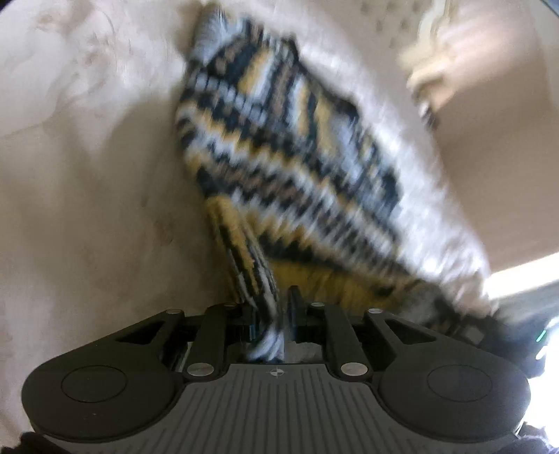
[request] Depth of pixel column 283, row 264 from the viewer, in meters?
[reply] 0.219 m
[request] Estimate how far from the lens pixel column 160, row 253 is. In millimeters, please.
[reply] 145 mm
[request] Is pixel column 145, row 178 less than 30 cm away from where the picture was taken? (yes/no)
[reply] Yes
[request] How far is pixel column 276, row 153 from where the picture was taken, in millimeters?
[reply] 245 mm
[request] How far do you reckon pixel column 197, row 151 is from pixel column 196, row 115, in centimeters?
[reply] 3.6 cm
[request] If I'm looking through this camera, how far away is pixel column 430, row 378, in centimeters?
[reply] 5.0 cm
